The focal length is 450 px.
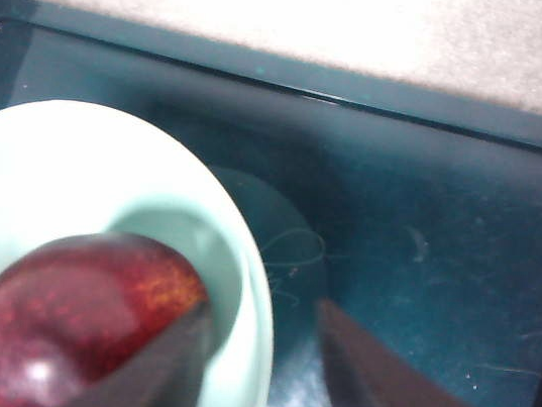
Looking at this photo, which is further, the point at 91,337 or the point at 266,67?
the point at 266,67

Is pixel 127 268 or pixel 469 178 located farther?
pixel 469 178

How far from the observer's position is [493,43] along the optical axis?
0.152 metres

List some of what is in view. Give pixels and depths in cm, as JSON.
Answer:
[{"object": "plum", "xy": [81, 322], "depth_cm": 10.8}, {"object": "bowl", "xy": [12, 197], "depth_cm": 14.3}, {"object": "tray", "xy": [414, 227], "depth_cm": 15.1}]

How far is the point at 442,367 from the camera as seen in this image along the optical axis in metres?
0.145

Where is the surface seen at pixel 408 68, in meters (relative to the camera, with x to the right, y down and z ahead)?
(0.047, -0.046, 0.157)

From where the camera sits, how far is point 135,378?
0.271ft

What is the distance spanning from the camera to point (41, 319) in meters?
0.108

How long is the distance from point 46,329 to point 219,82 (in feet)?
0.337

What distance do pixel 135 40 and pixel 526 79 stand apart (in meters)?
0.138

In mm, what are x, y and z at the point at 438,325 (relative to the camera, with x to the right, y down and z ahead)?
(53, 39, 147)

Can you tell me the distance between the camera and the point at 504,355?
5.60 inches

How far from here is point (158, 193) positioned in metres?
0.137

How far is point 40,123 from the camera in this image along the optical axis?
0.122 metres

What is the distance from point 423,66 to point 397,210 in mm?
50

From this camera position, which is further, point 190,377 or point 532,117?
point 532,117

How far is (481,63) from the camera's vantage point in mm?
153

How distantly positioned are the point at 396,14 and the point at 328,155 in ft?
0.177
